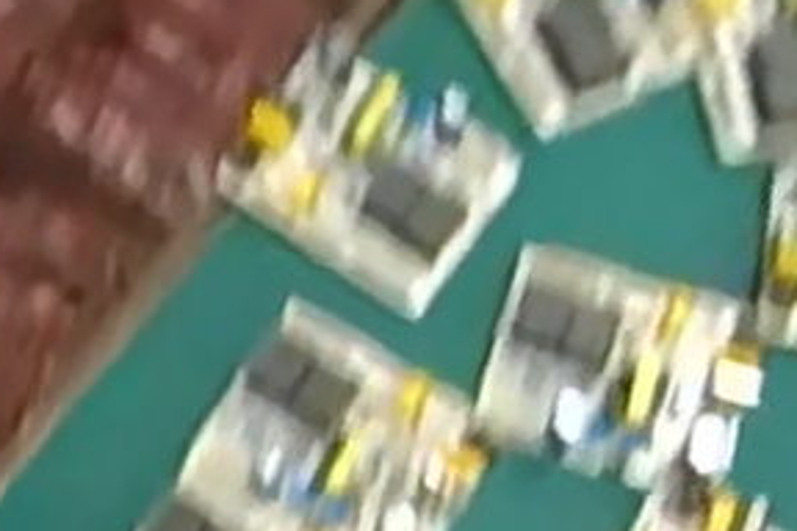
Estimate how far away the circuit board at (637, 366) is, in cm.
63.3
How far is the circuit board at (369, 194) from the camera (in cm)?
65.7
